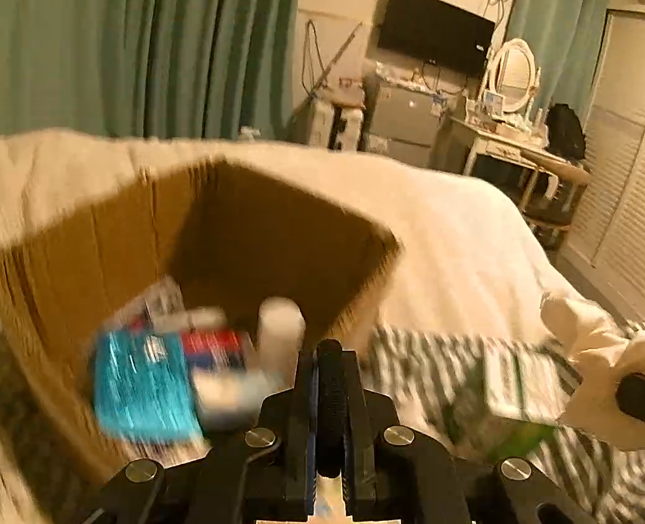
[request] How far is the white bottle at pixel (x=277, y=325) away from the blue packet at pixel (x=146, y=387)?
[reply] about 0.106 metres
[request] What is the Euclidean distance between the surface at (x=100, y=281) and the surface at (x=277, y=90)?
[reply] about 2.148 metres
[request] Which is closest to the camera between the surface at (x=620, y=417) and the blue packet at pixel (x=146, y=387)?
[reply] the surface at (x=620, y=417)
